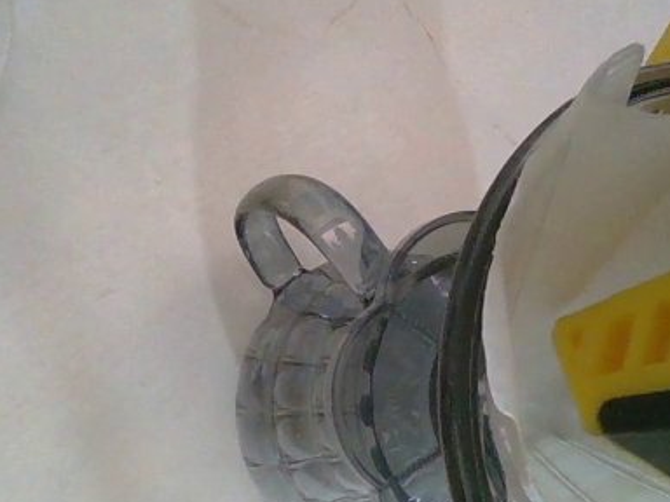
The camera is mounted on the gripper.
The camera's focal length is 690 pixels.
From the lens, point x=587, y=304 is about 109 millimetres away.
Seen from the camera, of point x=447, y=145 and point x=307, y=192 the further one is point x=447, y=145.
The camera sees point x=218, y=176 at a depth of 261 millimetres.
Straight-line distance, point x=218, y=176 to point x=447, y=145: 98 millimetres.
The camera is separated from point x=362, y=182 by 278 millimetres.
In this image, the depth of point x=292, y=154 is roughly 272 millimetres.
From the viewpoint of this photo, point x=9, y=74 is 249 millimetres away.
